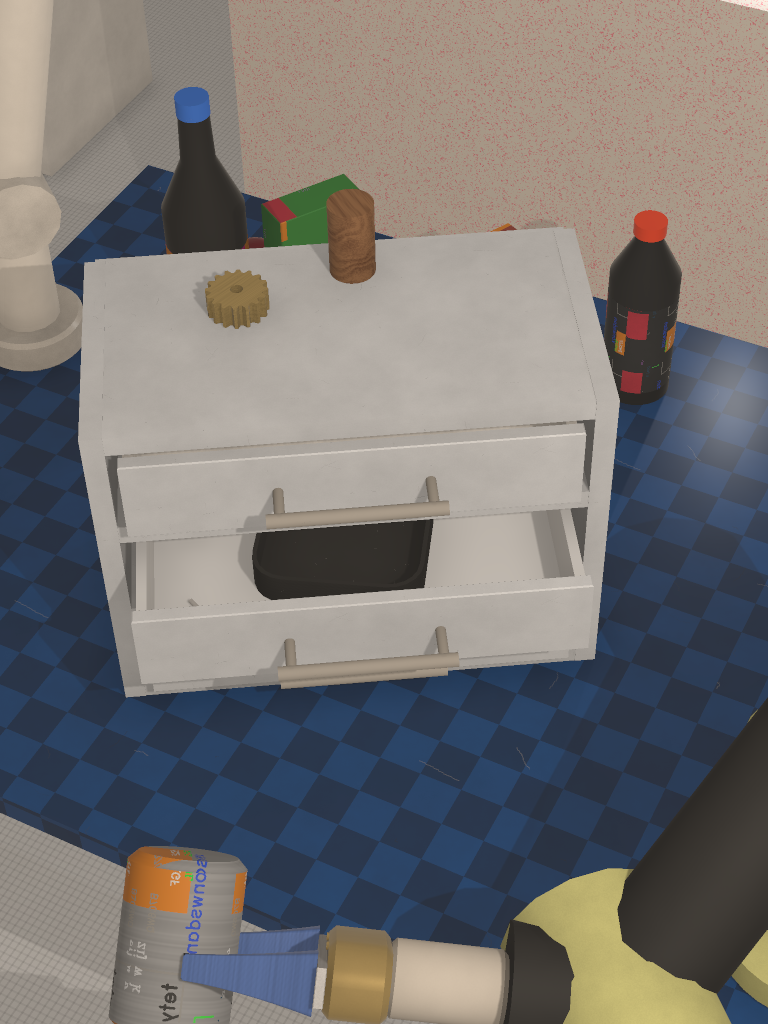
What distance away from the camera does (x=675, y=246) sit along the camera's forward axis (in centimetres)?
206.8

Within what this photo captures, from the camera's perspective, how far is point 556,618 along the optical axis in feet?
4.58

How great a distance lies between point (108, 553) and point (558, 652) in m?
0.38

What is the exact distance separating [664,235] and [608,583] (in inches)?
12.41

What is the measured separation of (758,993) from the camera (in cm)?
132.4

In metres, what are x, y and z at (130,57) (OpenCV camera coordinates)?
(-0.444, -0.797, 3.278)

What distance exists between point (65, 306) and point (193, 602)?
0.50 meters

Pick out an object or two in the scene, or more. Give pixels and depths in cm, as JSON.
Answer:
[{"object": "bottle", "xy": [643, 312], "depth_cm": 169.4}]

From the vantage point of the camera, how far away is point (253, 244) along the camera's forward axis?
1.85 m

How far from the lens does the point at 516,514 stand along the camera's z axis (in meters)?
1.52

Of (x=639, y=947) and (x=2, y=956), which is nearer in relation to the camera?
(x=639, y=947)

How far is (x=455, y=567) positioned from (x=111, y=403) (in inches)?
12.16

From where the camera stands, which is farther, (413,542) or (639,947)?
(413,542)

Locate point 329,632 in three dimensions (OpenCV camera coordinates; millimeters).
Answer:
(-40, 89, 1384)

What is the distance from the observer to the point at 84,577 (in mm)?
1633

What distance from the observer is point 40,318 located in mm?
1806

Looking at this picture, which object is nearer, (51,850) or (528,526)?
(528,526)

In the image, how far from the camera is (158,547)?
1.50 meters
